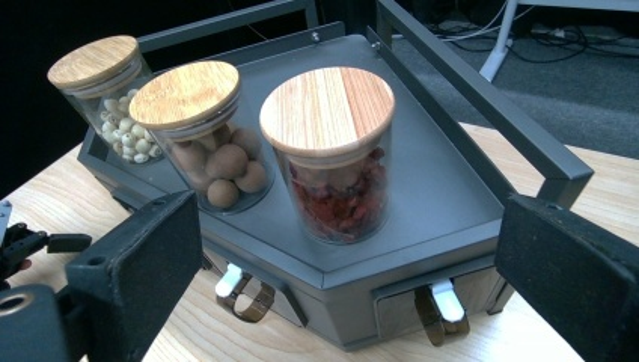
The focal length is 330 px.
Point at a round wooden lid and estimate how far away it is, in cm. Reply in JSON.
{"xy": [187, 94], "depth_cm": 18.7}
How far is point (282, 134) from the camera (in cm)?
14.9
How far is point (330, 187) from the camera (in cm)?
16.2
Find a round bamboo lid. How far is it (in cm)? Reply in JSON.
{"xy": [97, 61], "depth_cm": 23.6}
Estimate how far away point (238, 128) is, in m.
0.20
